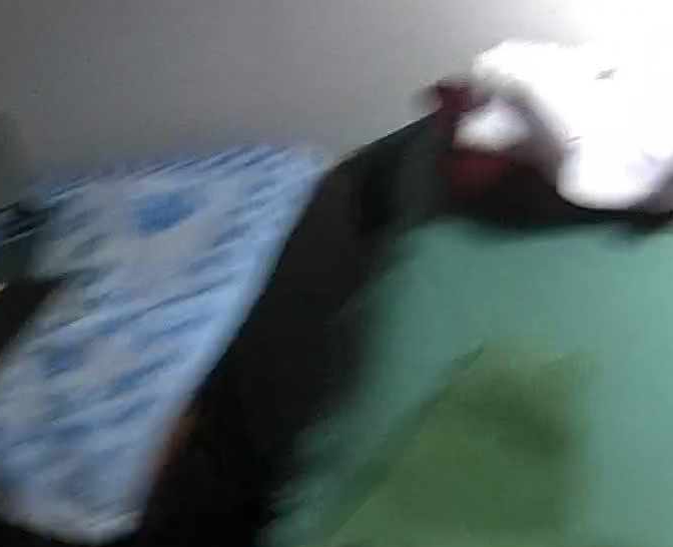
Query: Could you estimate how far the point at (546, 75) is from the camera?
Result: Estimated at 558 millimeters.
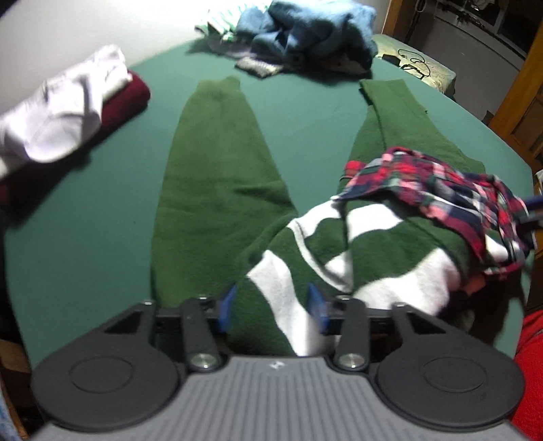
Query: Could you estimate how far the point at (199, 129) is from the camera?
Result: Estimated at 276 millimeters.
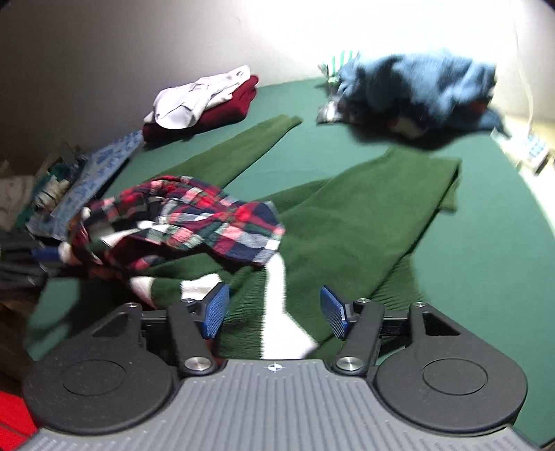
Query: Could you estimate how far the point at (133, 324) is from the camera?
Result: Estimated at 71 millimeters.
